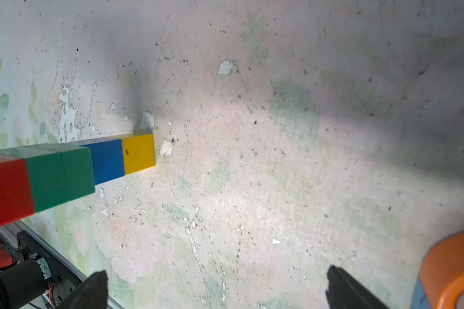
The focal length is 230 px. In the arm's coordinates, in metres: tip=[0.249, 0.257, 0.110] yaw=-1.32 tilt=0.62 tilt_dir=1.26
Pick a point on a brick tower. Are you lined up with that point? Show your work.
Brick tower: pixel (24, 181)
Going straight down, the gripper lands at: (278, 201)
Error right in the picture: about -0.115 m
Error up in the picture: about 0.026 m
Picture right, in the arm's axes = (cos(yaw), sin(yaw)) = (cos(-1.32), sin(-1.32)) = (0.248, -0.969)
Picture up, in the arm's axes = (-sin(yaw), cos(yaw)) = (0.969, 0.248)
Move = error right * picture right + error up * picture up = -0.115 * (0.248, -0.969) + 0.026 * (0.969, 0.248) = (-0.003, 0.118) m
New position = tip + move = (0.249, 0.257) + (-0.003, 0.118) = (0.246, 0.375) m
Length of the move = sqrt((-0.003)^2 + 0.118^2) = 0.118 m
Lined up (within 0.02 m)? 0.118 >= 0.02, so no
